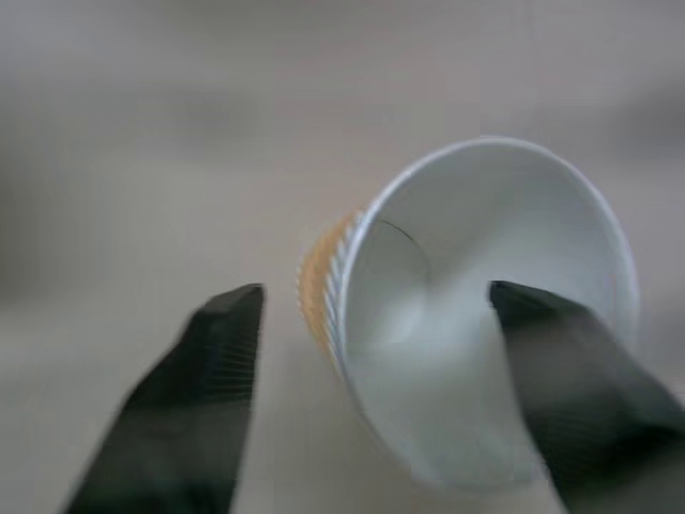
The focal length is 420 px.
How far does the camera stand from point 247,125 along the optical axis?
0.164 meters

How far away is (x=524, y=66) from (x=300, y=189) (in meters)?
0.135

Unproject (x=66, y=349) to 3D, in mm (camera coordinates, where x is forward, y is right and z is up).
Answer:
(144, -93, -31)

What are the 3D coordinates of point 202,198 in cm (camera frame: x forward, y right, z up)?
(15.9, -5.0, 2.2)

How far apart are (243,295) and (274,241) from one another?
77 mm

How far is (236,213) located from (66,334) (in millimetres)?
71

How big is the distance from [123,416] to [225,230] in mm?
104

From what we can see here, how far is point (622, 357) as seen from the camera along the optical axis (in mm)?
65

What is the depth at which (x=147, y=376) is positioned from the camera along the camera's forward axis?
66mm

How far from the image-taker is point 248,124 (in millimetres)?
164

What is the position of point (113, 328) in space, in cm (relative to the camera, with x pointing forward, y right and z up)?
(14.8, -7.8, -2.5)

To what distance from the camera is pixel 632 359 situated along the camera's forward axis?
0.217ft

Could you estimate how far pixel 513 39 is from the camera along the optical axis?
0.686 ft

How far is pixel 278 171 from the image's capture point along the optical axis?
16.8cm

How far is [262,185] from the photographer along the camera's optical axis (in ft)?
0.543

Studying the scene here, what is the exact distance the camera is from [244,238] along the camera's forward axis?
0.162m

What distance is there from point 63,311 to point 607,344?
0.515 ft

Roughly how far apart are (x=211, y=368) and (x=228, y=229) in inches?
3.99
